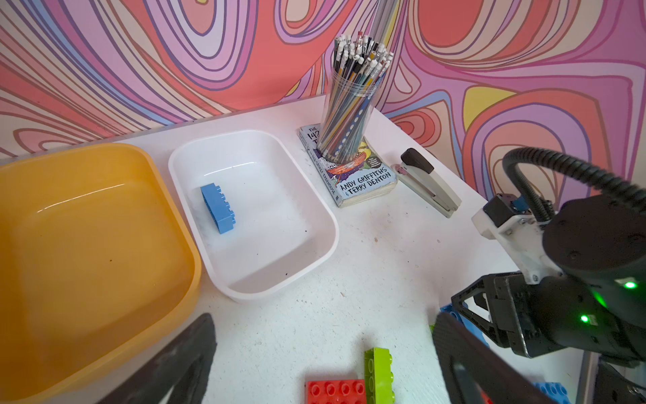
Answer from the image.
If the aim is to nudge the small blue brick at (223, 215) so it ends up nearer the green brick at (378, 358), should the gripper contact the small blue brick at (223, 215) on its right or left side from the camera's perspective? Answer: left
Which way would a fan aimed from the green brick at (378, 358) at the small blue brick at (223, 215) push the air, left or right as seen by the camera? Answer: left
